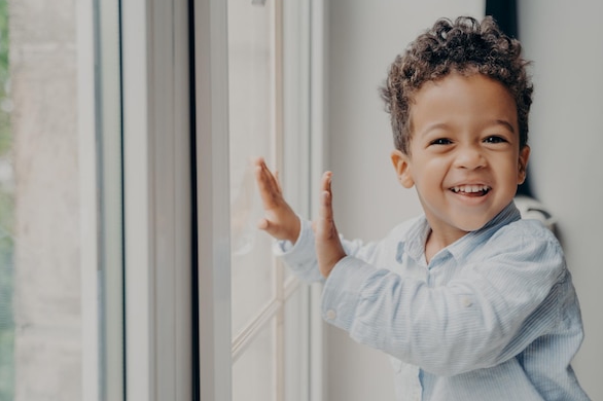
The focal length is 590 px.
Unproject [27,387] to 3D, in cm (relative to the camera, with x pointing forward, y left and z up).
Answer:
(48, 22, -15)

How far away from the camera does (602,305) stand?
127 cm

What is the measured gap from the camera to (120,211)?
1.97ft

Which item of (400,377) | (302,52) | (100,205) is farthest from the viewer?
(302,52)

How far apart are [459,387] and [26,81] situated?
0.68 metres

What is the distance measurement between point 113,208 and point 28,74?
0.17m

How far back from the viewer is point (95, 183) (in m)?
0.58

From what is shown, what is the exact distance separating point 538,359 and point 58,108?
687 millimetres

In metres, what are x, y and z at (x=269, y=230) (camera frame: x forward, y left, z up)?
(0.97, 0.05, -0.05)

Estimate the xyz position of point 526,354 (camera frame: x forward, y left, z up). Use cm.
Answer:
(82, -32, -22)

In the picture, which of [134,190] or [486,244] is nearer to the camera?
[134,190]

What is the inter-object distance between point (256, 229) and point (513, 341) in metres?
0.55

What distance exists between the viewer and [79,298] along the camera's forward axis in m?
0.57

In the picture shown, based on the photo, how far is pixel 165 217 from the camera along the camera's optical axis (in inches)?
23.7

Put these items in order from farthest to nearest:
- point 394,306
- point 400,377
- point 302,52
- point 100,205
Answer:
point 302,52 → point 400,377 → point 394,306 → point 100,205

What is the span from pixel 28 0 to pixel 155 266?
0.89 ft

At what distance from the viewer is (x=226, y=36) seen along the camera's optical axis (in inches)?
27.1

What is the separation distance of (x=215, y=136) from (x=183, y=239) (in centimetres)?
12

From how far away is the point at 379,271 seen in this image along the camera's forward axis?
2.63 ft

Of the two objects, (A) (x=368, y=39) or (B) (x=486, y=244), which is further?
(A) (x=368, y=39)

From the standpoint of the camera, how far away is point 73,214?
547 millimetres

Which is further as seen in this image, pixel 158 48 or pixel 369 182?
pixel 369 182

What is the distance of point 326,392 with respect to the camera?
166 cm
